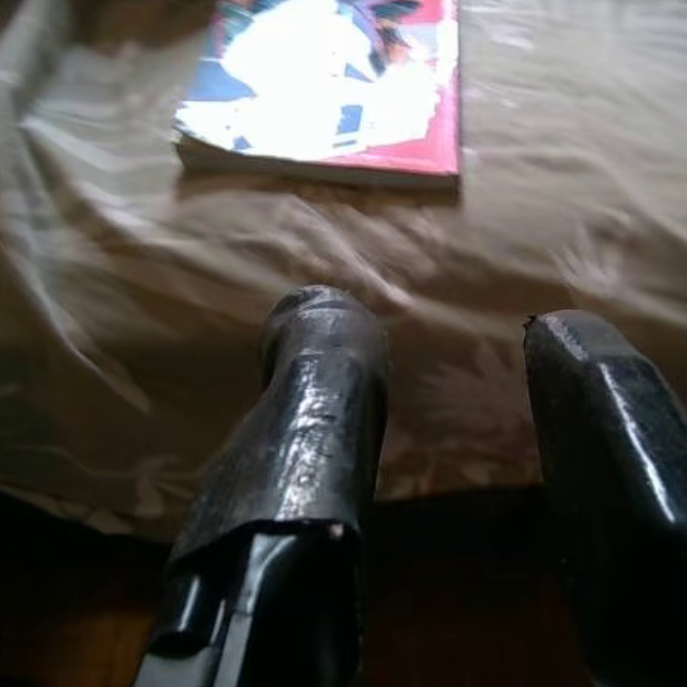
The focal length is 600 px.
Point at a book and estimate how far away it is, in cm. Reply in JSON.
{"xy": [326, 76], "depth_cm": 36.1}
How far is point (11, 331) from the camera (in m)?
0.290
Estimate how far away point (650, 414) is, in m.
0.065
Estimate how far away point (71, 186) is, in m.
0.302
